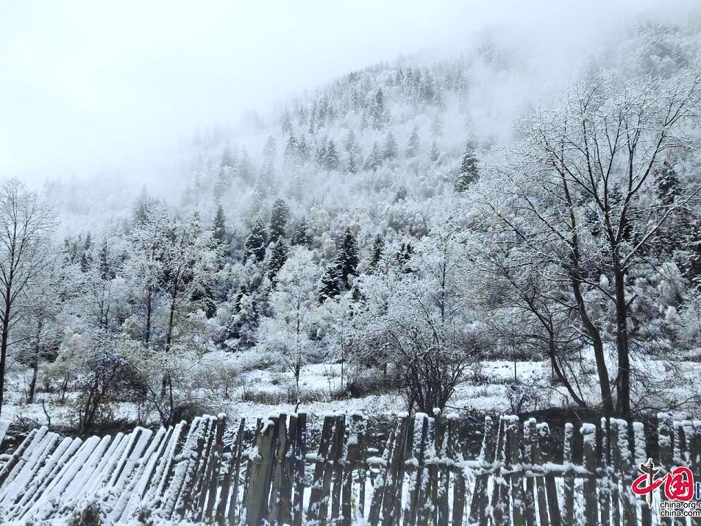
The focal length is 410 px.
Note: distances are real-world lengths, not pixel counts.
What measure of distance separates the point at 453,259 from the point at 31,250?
18.3 m

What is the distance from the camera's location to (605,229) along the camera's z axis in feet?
34.1

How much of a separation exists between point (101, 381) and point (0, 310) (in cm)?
638

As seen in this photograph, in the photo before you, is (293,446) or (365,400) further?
(365,400)

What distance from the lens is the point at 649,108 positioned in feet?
33.3

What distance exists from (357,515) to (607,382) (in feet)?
28.9

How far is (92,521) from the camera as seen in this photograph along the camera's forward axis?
4.78m

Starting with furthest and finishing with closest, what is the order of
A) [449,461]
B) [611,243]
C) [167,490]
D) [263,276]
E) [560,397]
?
1. [263,276]
2. [560,397]
3. [611,243]
4. [167,490]
5. [449,461]

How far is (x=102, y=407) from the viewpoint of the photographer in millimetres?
13933

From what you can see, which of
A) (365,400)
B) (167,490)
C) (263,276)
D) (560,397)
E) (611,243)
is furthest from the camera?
(263,276)

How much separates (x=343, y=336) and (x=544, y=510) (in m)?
18.4

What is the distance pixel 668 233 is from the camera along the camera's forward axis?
34.1 feet

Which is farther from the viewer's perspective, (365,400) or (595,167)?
(365,400)

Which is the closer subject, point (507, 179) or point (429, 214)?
point (507, 179)

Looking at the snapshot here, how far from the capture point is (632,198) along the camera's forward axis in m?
10.5

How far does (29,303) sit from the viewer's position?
54.0ft

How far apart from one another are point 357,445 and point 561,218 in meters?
9.33

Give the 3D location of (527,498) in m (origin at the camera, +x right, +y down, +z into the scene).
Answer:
(1.57, 2.09, 3.68)

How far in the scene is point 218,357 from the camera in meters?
15.0

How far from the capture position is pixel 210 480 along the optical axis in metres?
4.80

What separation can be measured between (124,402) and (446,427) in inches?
616

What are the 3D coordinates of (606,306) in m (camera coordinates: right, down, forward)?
(7.95, 1.35, 12.99)

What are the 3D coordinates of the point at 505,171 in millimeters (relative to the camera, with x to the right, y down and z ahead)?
(4344, -2574, 11621)
